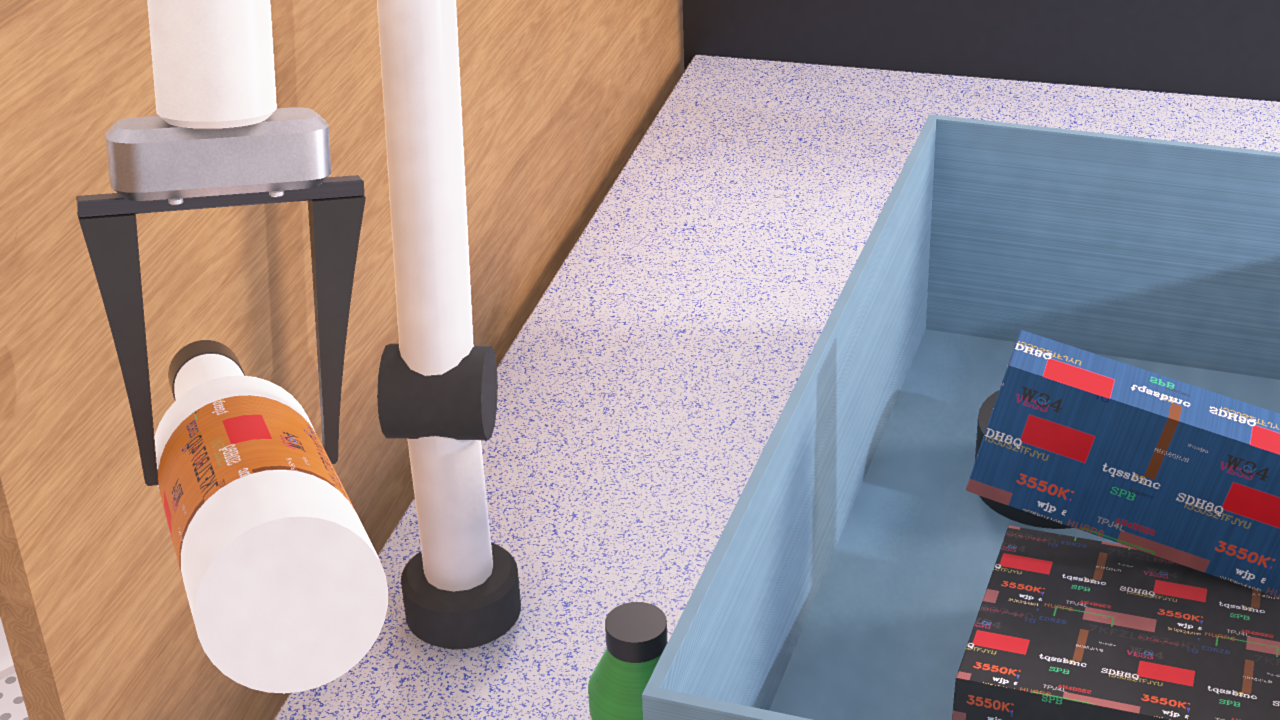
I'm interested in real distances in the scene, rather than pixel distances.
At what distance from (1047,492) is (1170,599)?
8.6 cm

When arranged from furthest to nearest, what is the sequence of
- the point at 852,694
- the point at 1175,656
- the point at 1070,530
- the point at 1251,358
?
the point at 1251,358 → the point at 1070,530 → the point at 852,694 → the point at 1175,656

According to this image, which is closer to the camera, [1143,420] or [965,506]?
[1143,420]

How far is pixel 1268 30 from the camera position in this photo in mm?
1655

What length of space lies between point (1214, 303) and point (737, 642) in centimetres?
51.3

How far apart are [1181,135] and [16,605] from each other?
112.2cm

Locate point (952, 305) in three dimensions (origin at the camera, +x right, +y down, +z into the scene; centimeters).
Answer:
(22.3, -3.9, 136.6)

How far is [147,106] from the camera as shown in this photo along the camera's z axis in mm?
889

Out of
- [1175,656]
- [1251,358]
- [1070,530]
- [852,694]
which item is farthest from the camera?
[1251,358]

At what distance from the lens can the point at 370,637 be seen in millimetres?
607

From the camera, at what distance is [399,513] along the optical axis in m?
1.261

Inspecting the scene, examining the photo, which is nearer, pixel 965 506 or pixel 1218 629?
pixel 1218 629

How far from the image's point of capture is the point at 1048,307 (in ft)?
4.400

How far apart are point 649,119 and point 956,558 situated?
702 mm

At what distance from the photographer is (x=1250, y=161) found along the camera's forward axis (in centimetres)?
123.7

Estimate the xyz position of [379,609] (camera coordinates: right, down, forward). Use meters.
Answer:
(-0.082, 0.079, 0.605)

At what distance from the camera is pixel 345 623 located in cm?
60.3

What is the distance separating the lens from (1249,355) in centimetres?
130.9

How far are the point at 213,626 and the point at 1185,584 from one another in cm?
62.3

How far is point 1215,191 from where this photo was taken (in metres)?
1.255

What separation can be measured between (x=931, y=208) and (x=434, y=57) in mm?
474

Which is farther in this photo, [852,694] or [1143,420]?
[852,694]

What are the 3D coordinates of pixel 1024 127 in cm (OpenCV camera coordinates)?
(25.7, -15.5, 127.8)
